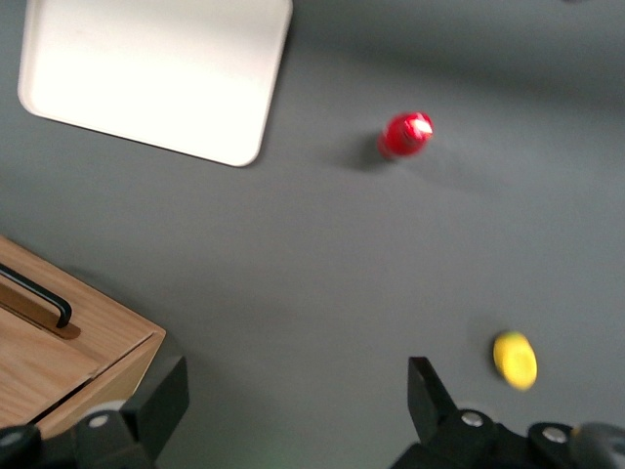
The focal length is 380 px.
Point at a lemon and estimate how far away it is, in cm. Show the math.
Pixel: (515, 360)
Edges: (505, 332), (525, 390)
Apparent size = sqrt((525 - 505)**2 + (390 - 332)**2) = 61 px
True size ~ 9.1 cm
Distance = focal length * true size / apparent size = 380 * 9.1 / 61 = 56.7 cm
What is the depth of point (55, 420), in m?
0.364
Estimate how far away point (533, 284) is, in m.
0.585
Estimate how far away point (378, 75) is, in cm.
55.4
